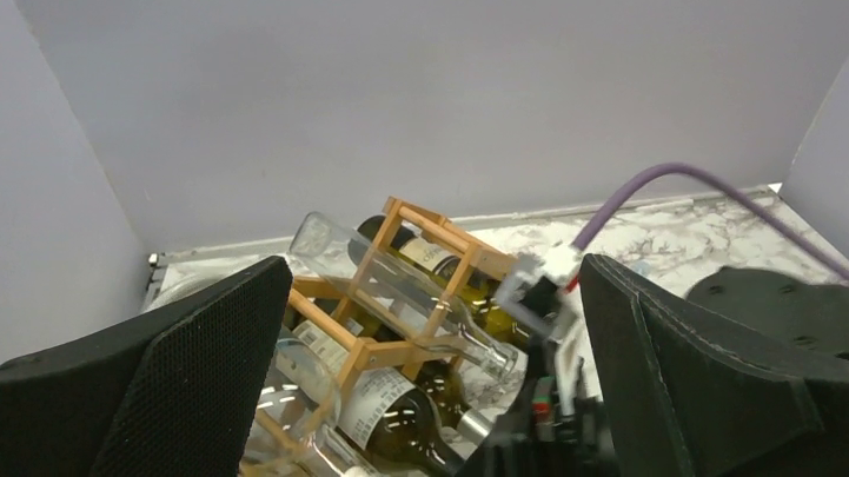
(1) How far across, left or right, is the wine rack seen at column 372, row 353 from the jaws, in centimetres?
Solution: 6.2 centimetres left
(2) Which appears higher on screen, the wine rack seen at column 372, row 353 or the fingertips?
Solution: the fingertips
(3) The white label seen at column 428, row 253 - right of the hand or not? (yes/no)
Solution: no
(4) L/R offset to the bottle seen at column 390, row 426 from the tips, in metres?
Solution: 0.050 metres left
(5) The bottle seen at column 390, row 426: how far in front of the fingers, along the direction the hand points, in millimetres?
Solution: 48 millimetres
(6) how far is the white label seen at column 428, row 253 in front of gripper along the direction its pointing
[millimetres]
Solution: 239 millimetres
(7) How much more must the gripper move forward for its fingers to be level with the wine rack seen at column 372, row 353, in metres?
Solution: 0.090 metres
